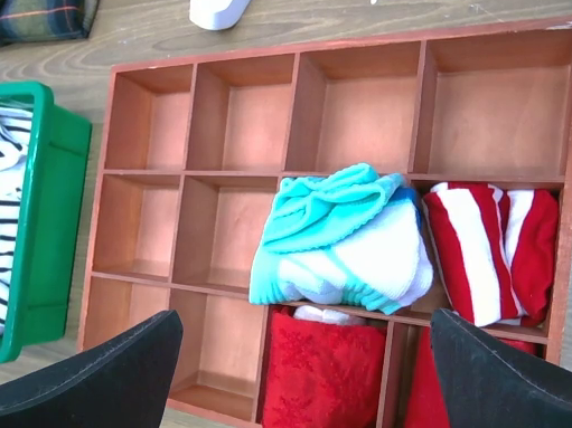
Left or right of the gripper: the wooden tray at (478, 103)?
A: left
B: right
B
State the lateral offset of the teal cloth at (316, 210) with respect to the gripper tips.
4 mm right
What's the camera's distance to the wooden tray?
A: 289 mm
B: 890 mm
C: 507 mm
A
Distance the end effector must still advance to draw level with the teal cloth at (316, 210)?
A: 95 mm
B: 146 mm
A
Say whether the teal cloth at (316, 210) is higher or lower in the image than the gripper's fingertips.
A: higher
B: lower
A
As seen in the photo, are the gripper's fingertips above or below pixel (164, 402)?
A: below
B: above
B
